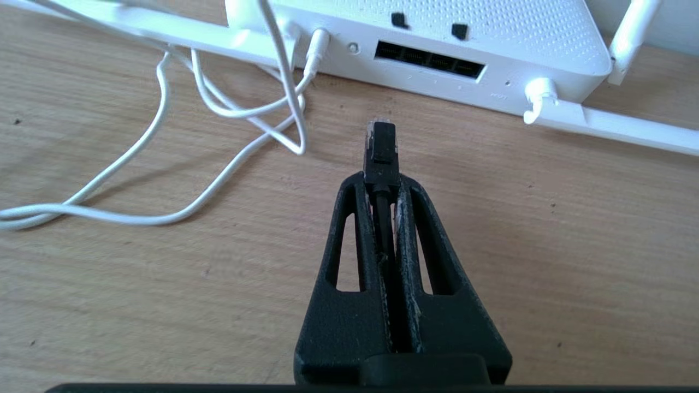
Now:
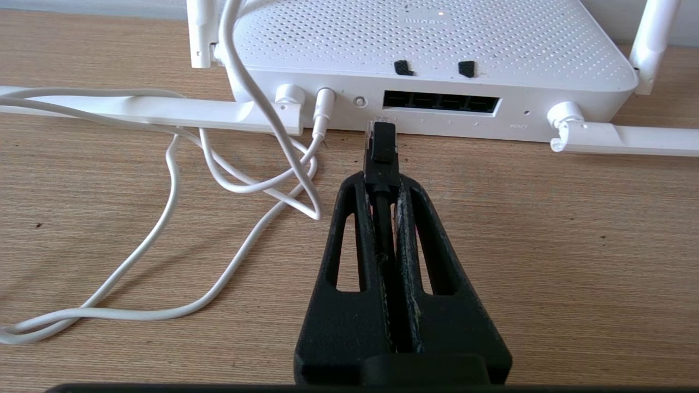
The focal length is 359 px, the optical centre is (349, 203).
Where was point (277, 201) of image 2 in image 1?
[263, 132]
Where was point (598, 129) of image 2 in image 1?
[567, 108]
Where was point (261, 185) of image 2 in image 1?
[249, 116]
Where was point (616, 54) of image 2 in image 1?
[598, 41]
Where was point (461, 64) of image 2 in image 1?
[454, 26]
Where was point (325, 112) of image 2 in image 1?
[318, 52]
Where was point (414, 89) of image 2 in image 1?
[406, 43]
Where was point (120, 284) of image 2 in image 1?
[103, 188]
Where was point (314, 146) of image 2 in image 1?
[304, 83]
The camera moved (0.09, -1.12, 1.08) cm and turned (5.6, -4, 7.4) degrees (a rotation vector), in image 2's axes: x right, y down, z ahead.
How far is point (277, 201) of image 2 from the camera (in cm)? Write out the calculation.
Match in image 1: (263, 132)
Lens distortion: small
With the camera's turn undone = (263, 132) rotated by (-5.6, 4, -7.4) degrees = (284, 178)
Disparity in y = 178 - 201 = -23 px
Pixels from centre = 178 - 203 = -25 px
Depth = (focal length * move down - pixels from centre * move ahead) / disparity = (359 * (-1.12) - (-25) * 1.08) / (-23) = (-402.08 - (-27)) / (-23) = -375.08 / (-23) = 16.3 cm
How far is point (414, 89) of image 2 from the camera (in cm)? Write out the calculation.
Match in image 1: (406, 43)
Lens distortion: small
With the camera's turn undone = (406, 43) rotated by (-5.6, 4, -7.4) degrees = (411, 74)
Disparity in y = 74 - 89 = -15 px
Pixels from centre = 74 - 203 = -129 px
Depth = (focal length * move down - pixels from centre * move ahead) / disparity = (359 * (-1.12) - (-129) * 1.08) / (-15) = (-402.08 - (-139.32)) / (-15) = -262.76 / (-15) = 17.5 cm
